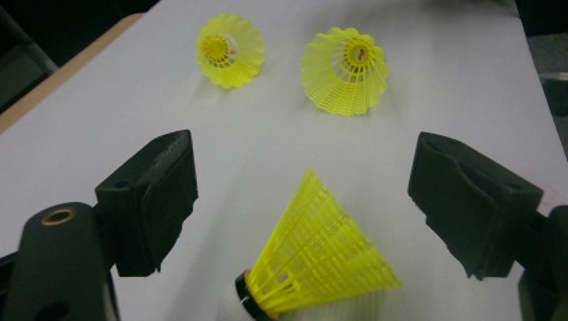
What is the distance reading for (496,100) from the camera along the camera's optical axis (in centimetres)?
20.7

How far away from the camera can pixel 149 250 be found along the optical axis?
2.92 inches

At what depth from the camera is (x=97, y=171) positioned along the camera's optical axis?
24.7cm

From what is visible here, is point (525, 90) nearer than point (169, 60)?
Yes

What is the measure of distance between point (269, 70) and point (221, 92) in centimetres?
5.4

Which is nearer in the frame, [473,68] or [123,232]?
[123,232]

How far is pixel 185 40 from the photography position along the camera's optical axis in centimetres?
38.2

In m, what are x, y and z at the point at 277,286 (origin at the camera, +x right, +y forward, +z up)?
(-0.002, 0.145, -0.064)

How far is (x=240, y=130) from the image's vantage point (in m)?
0.24

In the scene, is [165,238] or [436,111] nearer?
[165,238]

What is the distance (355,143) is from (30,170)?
0.968 feet

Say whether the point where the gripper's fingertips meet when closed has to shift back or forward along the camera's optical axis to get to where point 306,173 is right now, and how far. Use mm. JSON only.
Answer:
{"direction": "forward", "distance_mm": 86}

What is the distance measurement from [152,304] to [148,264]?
0.366ft

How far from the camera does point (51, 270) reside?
0.05 meters

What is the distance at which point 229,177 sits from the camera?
0.21 m

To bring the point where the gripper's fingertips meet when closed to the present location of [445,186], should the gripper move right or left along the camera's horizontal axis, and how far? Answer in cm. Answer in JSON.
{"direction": "right", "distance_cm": 3.8}

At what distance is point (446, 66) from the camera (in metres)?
0.24

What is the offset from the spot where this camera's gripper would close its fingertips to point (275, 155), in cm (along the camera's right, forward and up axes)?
(-1.6, 10.4, 1.0)

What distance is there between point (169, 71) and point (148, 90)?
35mm

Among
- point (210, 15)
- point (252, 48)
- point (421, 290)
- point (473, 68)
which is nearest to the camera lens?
point (421, 290)

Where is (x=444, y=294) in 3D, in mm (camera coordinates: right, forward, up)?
(77, 138, -65)

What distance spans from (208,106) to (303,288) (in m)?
0.19

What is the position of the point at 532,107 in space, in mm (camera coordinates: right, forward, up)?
(170, 196, 36)

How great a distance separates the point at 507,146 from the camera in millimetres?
181

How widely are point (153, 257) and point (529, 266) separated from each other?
92 millimetres

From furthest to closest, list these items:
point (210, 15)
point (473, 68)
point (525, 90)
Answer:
point (210, 15)
point (473, 68)
point (525, 90)

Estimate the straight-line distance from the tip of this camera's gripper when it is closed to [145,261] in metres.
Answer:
0.06
